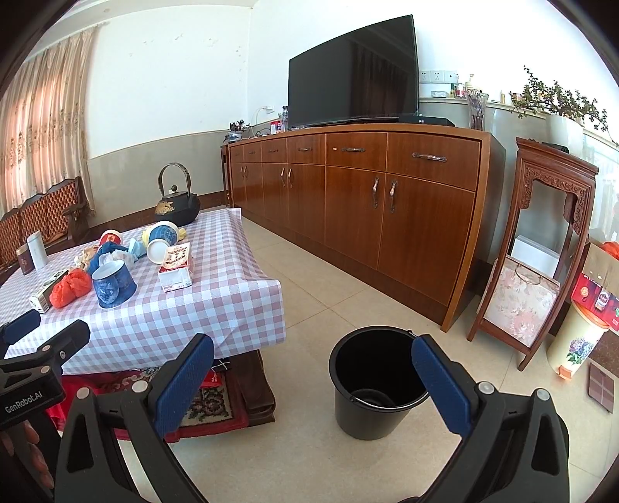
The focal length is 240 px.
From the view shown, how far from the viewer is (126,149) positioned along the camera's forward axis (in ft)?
5.913

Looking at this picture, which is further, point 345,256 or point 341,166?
point 345,256

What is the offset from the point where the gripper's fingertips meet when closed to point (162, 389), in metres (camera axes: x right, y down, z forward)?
(-0.054, 0.006, -0.066)

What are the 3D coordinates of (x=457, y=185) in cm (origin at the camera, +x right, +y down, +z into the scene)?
(48.5, -27.3, 65.4)

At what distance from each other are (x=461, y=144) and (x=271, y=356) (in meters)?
0.965

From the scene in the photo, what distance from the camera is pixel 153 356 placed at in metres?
0.316

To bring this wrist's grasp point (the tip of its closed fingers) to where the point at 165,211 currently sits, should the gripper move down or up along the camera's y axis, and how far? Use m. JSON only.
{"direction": "up", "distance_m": 0.193}

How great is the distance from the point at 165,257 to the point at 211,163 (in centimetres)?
268.3

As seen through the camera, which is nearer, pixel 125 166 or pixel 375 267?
pixel 375 267

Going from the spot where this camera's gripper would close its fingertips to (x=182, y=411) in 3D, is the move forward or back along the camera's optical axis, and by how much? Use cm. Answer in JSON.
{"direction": "back", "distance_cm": 6.0}

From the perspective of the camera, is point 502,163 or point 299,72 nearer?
point 502,163

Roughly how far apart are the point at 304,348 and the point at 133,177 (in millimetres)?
2677

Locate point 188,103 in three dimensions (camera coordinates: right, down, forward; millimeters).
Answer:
(-1465, -1930, 2022)

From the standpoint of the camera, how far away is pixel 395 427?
0.471 meters

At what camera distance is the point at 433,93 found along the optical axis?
87.3cm

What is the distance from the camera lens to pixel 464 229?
2.246ft

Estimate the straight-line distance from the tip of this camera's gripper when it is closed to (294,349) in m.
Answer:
0.724

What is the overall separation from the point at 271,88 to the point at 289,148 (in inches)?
53.05

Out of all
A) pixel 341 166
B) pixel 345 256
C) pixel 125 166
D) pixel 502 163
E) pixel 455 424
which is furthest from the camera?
pixel 125 166

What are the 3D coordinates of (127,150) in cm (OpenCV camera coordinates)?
(-207.8, -130.8, 181.8)

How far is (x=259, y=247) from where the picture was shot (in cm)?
161.3

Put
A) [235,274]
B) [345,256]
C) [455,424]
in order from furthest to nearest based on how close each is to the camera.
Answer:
[345,256]
[235,274]
[455,424]

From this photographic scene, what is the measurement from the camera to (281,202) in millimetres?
1600

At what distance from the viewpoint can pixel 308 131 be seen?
3.784ft

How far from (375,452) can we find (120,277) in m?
0.675

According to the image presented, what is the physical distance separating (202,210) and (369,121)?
7.462 ft

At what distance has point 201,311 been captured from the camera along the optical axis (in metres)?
0.321
